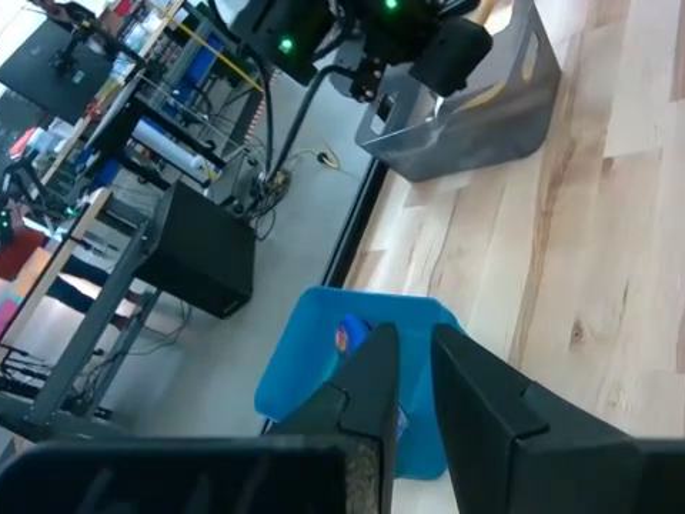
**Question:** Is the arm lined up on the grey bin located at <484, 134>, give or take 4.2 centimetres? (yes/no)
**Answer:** No.

